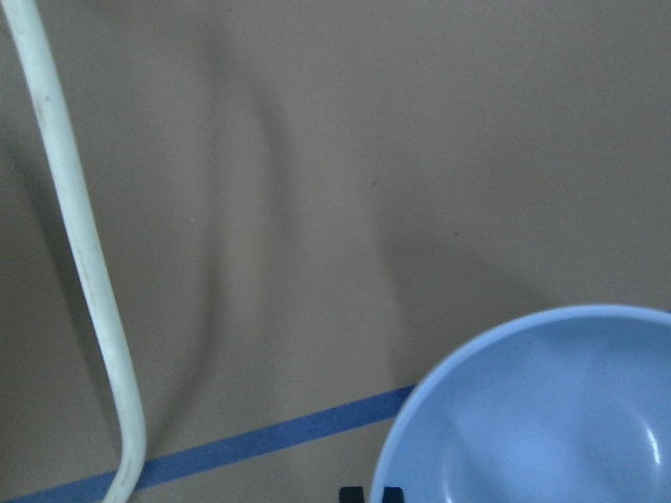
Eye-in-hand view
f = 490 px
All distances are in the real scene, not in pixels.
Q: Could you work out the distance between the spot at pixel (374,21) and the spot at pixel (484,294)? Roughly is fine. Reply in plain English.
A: It comes to 11 cm.
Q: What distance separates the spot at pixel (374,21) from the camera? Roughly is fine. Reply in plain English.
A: It's 17 cm away.
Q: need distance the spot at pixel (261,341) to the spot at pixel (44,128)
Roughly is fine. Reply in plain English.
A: They're about 10 cm apart.
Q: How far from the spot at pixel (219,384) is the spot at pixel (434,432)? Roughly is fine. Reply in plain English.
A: My estimate is 8 cm.
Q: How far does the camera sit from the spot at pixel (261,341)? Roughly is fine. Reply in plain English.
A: Somewhere near 18 cm.
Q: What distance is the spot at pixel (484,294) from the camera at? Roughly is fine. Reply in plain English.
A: It's roughly 18 cm from the lens.
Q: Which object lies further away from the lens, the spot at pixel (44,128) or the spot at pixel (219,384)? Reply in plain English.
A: The farther one is the spot at pixel (219,384).
